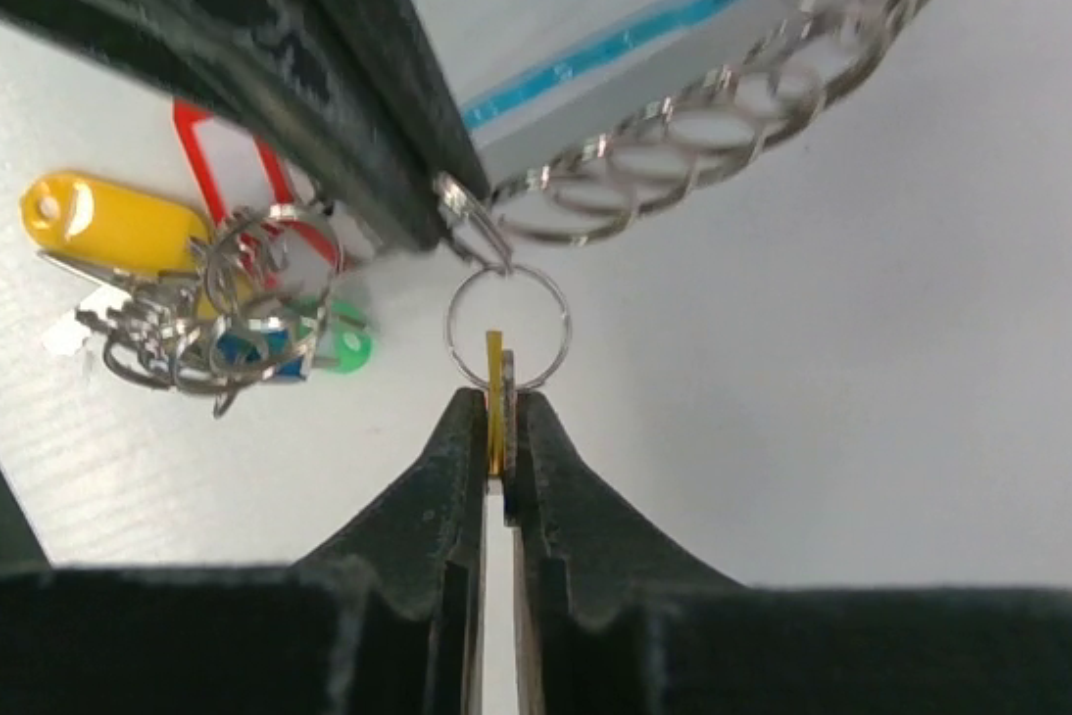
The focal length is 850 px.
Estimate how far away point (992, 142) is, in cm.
28.7
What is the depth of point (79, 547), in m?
0.245
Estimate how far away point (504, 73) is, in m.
0.248
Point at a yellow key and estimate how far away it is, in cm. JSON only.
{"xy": [97, 220], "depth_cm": 22.9}
